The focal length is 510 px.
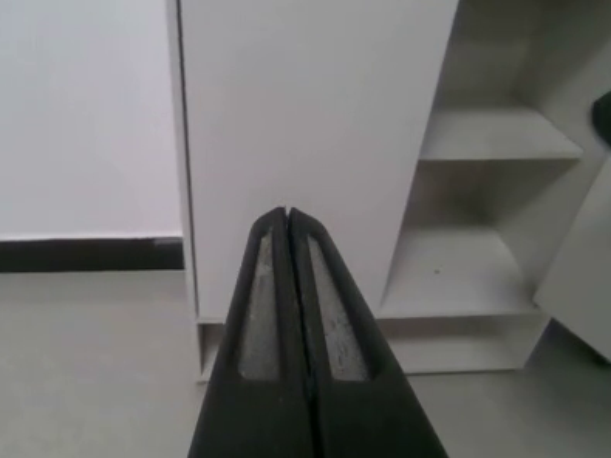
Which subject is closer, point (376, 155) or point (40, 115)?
point (376, 155)

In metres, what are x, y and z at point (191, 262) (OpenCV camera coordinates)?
(-0.095, 0.027, 0.406)

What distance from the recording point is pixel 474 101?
0.539 meters

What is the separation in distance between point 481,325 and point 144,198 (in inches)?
16.57

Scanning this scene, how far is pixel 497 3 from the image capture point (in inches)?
20.09

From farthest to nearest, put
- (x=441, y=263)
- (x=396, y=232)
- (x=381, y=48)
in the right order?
(x=441, y=263)
(x=396, y=232)
(x=381, y=48)

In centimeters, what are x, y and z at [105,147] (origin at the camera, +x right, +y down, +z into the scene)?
(-21.4, -8.8, 52.2)

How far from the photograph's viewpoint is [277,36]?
1.029ft

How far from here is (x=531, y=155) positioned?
46.2 cm

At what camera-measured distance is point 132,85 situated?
0.492 metres

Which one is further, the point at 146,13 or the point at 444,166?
the point at 444,166

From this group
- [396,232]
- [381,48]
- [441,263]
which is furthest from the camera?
[441,263]

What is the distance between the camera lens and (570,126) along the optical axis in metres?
0.484

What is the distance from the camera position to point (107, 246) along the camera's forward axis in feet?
1.905

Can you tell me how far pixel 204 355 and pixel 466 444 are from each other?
10.99 inches

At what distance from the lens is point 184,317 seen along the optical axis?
0.573 metres

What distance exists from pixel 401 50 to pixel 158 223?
358 millimetres

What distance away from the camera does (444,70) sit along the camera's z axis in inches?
21.46

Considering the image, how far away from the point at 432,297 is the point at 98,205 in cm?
37.8

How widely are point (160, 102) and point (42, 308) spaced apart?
276 millimetres

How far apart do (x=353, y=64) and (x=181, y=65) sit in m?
0.110

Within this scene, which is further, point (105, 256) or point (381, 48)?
point (105, 256)

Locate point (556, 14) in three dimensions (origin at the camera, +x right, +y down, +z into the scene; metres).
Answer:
(0.229, -0.198, 0.500)
